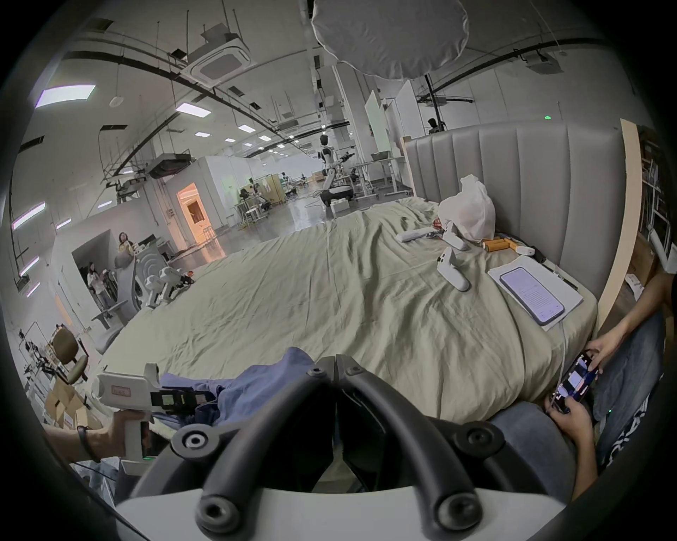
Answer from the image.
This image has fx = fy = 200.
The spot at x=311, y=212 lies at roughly 424 cm from the camera.
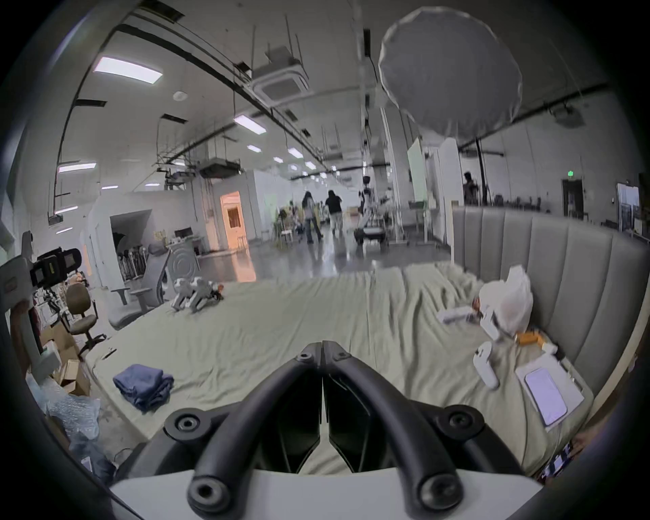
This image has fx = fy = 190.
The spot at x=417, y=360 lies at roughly 43 cm from the camera.
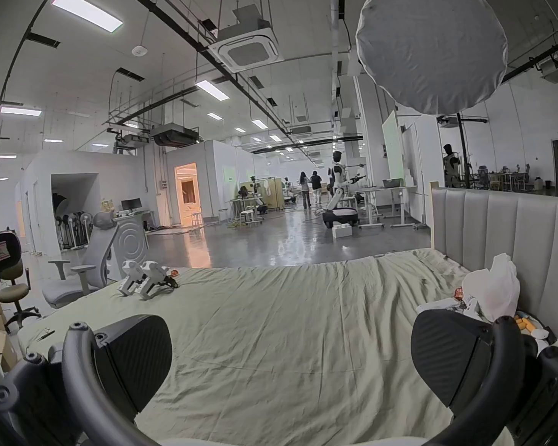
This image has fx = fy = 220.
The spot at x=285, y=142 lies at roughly 752 cm from the camera.
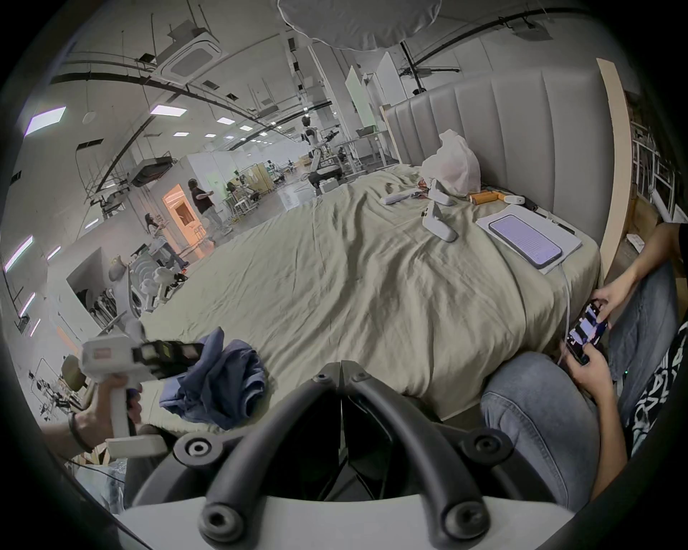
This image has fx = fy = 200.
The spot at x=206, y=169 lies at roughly 538 cm from the camera.
